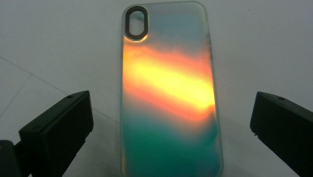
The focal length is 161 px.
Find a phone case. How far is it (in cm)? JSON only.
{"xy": [169, 91], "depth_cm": 13.4}
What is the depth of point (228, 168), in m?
0.123
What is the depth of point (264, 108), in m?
0.079
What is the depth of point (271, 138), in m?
0.076
